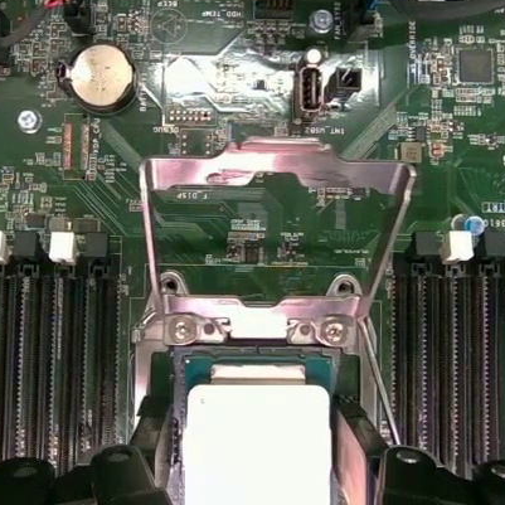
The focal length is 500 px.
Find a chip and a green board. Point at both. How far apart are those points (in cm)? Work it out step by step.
Chip: pixel (475, 63), depth ~ 16.5 cm
Green board: pixel (447, 88), depth ~ 16.5 cm
Offset across the image ~ 1.3 cm
Depth offset = 16.5 - 16.5 = 0.0 cm
Total distance = sqrt(offset across the image**2 + depth offset**2) = sqrt(1.3**2 + 0.0**2) = 1.3 cm
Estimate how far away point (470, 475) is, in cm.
15.1
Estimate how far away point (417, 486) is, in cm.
9.3
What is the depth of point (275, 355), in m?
0.152
